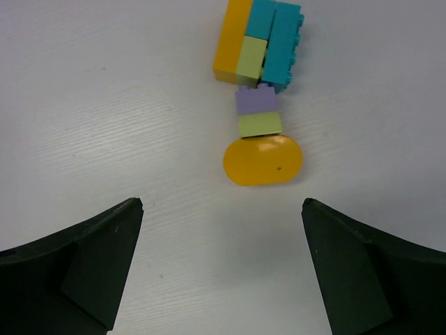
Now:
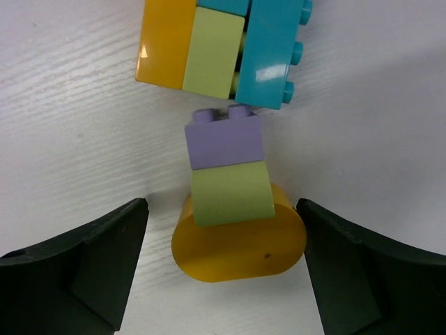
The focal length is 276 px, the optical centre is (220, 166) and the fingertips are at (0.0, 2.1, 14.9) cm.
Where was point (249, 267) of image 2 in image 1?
[267, 176]
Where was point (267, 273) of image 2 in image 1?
[278, 181]
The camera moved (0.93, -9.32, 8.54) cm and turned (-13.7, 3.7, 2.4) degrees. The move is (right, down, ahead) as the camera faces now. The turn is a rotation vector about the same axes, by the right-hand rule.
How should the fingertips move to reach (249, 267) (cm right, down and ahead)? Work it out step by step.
In image 1: (267, 176)
Lens distortion: small
With the camera's turn undone = (267, 176) rotated by (13.7, -3.7, -2.4) degrees = (249, 108)
Parallax in y = 108 − 267 = -159 px
Pixels from centre = 108 − 166 = -58 px
Depth = (focal length × move down − pixels from centre × move ahead) ÷ parallax = (276 × (-9.32) − (-58) × 8.54) ÷ (-159) = (-2572.32 − (-495.32)) ÷ (-159) = -2077 ÷ (-159) = 13.1 cm
Right of the camera = (x − centre x) × depth ÷ focal length = (249 − 220) × 13.1 ÷ 276 = 1.4 cm
Down from the camera = (y − centre y) × depth ÷ focal length = (267 − 166) × 13.1 ÷ 276 = 4.8 cm
From the fingertips = (right, down, depth) − fingertips = (1.4, 4.8, 13.1) − (0.0, 2.1, 14.9) = (1.4, 2.7, -1.8) cm
Would the fingertips close on that exact spot? maybe
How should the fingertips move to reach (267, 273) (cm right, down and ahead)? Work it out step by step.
In image 1: (278, 181)
Lens distortion: small
With the camera's turn undone = (278, 181) rotated by (13.7, -3.7, -2.4) degrees = (260, 113)
Parallax in y = 113 − 273 = -160 px
Pixels from centre = 113 − 166 = -53 px
Depth = (focal length × move down − pixels from centre × move ahead) ÷ parallax = (276 × (-9.32) − (-53) × 8.54) ÷ (-160) = (-2572.32 − (-452.62)) ÷ (-160) = -2119.7 ÷ (-160) = 13.2 cm
Right of the camera = (x − centre x) × depth ÷ focal length = (267 − 220) × 13.2 ÷ 276 = 2.2 cm
Down from the camera = (y − centre y) × depth ÷ focal length = (273 − 166) × 13.2 ÷ 276 = 5.1 cm
From the fingertips = (right, down, depth) − fingertips = (2.2, 5.1, 13.2) − (0.0, 2.1, 14.9) = (2.2, 3.0, -1.7) cm
Would the fingertips close on that exact spot? maybe
